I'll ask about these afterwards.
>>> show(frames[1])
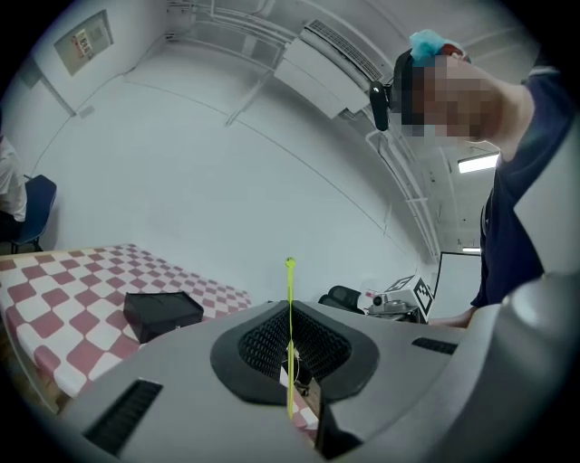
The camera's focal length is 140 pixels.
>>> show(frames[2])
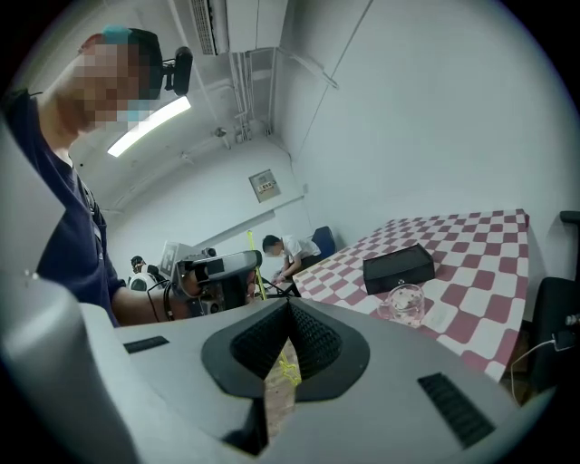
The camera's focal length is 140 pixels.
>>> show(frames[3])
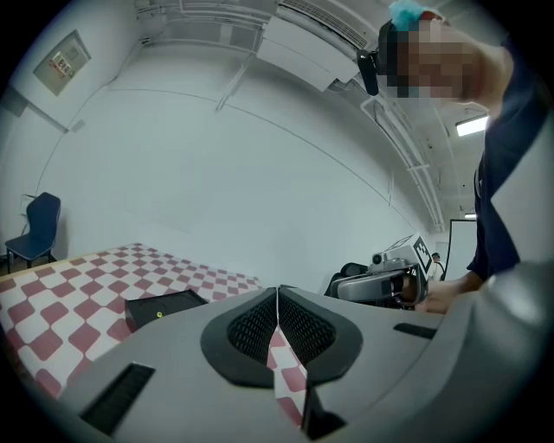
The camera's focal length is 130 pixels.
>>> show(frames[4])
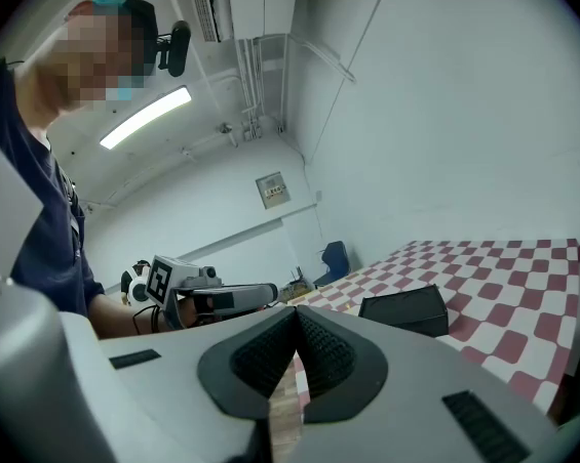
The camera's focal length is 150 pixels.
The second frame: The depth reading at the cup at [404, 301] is 0.27 meters.
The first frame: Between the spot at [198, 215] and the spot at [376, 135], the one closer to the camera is the spot at [198, 215].
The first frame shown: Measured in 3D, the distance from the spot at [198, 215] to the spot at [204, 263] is 0.37 meters.
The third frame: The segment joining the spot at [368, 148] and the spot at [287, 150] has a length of 1.42 meters.
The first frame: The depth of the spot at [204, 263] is 0.94 meters.
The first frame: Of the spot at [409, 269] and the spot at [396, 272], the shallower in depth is the spot at [396, 272].
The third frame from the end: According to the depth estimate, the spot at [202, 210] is 2.38 meters from the camera.
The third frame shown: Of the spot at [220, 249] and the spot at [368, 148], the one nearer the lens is the spot at [220, 249].
